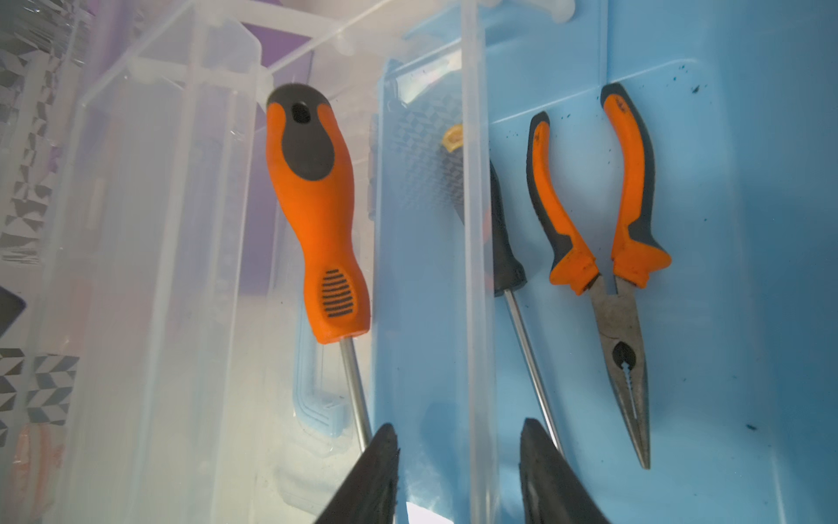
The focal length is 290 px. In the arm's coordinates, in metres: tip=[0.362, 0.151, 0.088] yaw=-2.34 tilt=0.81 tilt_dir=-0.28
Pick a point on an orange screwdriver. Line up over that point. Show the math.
Orange screwdriver: pixel (317, 217)
Spot straight below the gripper: (498, 397)
Error right in the image ≈ -0.044 m
Error up in the image ≈ 0.071 m
Image right, in the arm's axes = (cos(yaw), sin(yaw)) = (cos(-2.34), sin(-2.34)) = (-0.696, -0.718)
Image up, in the arm's axes = (-sin(yaw), cos(yaw)) = (0.718, -0.696)
Move = error right * image right + error up * image up = -0.044 * (-0.696, -0.718) + 0.071 * (0.718, -0.696) = (0.082, -0.018) m
New position = tip + move = (0.362, 0.151) + (0.082, -0.018) = (0.444, 0.133) m
Distance to move = sqrt(0.082^2 + (-0.018)^2) = 0.084 m
Lined up before moving (within 0.02 m)? 0.084 >= 0.02, so no
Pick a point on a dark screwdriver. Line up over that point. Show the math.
Dark screwdriver: pixel (507, 253)
Spot straight below the gripper: (498, 397)
Error right in the image ≈ 0.012 m
Error up in the image ≈ 0.074 m
Image right, in the arm's axes = (cos(yaw), sin(yaw)) = (cos(-2.34), sin(-2.34)) = (-0.696, -0.718)
Image up, in the arm's axes = (-sin(yaw), cos(yaw)) = (0.718, -0.696)
Move = error right * image right + error up * image up = 0.012 * (-0.696, -0.718) + 0.074 * (0.718, -0.696) = (0.045, -0.060) m
New position = tip + move = (0.362, 0.151) + (0.045, -0.060) = (0.407, 0.091) m
Distance to move = sqrt(0.045^2 + (-0.060)^2) = 0.075 m
Lined up before moving (within 0.02 m)? 0.075 >= 0.02, so no
